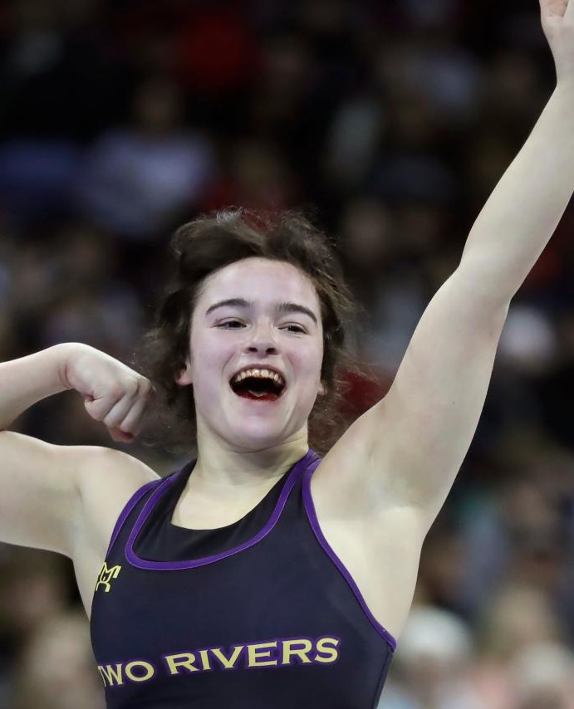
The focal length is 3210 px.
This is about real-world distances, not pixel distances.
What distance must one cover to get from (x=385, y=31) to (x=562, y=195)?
48.8ft

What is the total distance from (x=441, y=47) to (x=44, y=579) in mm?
8037

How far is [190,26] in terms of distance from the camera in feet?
63.8

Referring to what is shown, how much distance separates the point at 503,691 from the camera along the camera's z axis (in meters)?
14.0

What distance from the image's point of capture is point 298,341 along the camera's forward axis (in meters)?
6.31

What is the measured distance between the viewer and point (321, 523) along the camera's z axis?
235 inches

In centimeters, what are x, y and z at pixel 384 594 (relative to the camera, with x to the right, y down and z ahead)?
(18, 44, 593)

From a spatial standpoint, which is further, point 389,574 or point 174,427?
point 174,427

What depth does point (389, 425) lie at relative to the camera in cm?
599

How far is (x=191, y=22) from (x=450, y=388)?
45.5 ft

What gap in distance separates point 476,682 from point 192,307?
758 cm

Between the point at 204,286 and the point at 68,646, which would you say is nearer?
the point at 204,286

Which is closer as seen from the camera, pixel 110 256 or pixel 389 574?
pixel 389 574

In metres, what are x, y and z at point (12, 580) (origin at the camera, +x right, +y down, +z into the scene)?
(-1.12, 0.92, 13.03)

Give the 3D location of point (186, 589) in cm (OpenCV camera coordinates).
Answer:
(-18, 43, 588)

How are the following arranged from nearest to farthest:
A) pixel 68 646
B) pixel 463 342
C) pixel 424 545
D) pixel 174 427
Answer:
pixel 463 342, pixel 174 427, pixel 68 646, pixel 424 545

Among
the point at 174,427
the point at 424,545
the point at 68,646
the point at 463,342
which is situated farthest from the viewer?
the point at 424,545

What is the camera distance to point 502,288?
227 inches

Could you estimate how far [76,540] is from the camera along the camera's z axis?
6.56 m

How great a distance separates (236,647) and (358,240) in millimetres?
12140

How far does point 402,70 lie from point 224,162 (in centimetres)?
178

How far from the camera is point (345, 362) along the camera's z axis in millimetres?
6995

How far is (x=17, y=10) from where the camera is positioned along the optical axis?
19.0m
